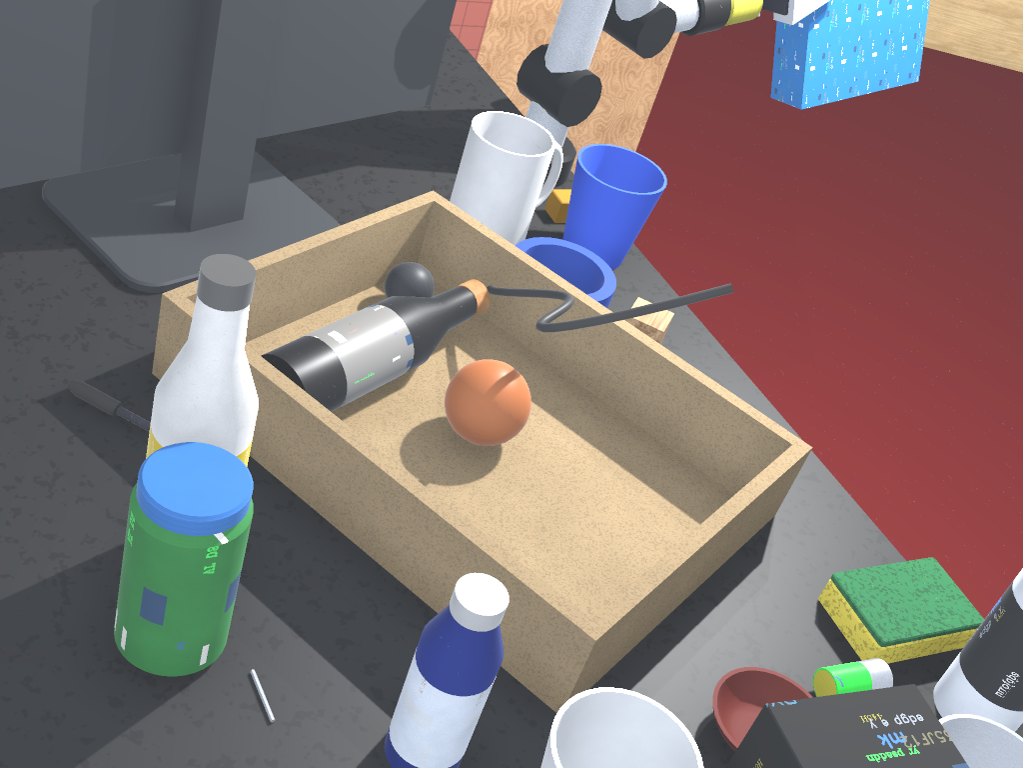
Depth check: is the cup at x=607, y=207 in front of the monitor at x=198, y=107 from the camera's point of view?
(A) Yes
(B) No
(B) No
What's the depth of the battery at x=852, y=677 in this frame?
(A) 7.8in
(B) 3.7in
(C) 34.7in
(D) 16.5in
(C) 34.7in
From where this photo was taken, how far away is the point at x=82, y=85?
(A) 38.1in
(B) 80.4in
(A) 38.1in
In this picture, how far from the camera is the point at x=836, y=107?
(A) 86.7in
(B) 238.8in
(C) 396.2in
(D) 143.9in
(D) 143.9in
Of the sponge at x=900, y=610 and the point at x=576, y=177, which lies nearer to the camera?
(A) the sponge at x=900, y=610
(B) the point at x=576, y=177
(A) the sponge at x=900, y=610
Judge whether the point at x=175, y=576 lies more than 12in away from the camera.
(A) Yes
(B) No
(A) Yes
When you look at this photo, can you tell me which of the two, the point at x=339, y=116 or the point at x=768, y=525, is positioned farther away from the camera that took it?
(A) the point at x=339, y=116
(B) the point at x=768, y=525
(A) the point at x=339, y=116
